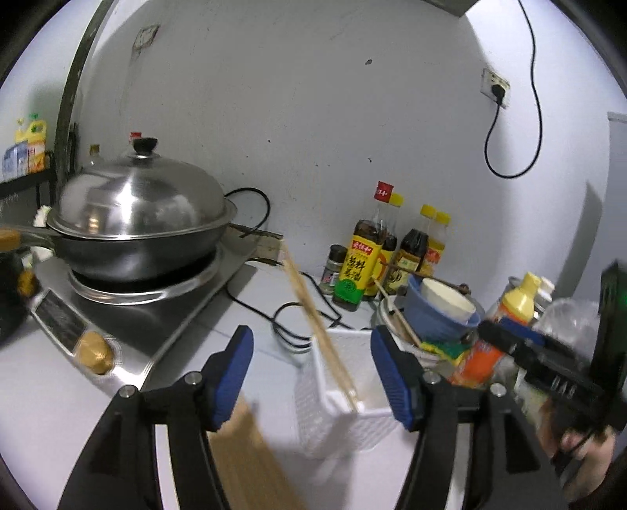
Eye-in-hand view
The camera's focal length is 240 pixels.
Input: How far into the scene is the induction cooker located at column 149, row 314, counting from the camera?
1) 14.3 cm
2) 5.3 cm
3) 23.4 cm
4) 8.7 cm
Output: 3) 23.4 cm
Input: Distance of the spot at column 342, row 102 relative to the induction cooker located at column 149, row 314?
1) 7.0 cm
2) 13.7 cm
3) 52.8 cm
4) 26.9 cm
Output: 3) 52.8 cm
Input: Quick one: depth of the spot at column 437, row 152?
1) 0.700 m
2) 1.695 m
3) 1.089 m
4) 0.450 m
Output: 4) 0.450 m
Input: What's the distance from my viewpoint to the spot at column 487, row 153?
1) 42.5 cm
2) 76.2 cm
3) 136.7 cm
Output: 1) 42.5 cm
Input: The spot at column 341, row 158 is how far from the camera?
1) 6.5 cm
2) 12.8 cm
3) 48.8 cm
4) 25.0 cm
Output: 3) 48.8 cm
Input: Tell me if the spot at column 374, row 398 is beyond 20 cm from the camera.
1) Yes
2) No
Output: 1) Yes
